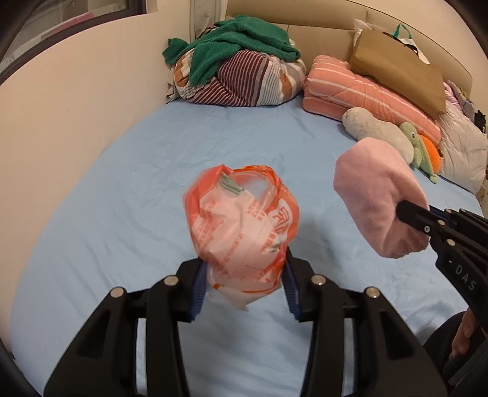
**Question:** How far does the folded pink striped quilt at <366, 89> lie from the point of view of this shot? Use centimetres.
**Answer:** roughly 46.6 centimetres

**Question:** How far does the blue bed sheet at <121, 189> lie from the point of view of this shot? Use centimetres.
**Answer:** roughly 41.2 centimetres

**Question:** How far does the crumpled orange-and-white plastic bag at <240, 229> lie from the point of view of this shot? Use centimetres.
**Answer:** roughly 8.7 centimetres

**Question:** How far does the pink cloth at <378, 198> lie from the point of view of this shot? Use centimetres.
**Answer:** roughly 13.0 centimetres

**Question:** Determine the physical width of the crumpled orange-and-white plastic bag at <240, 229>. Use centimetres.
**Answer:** roughly 6.4 centimetres

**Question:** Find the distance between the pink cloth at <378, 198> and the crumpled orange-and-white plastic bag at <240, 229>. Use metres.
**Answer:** roughly 0.124 metres

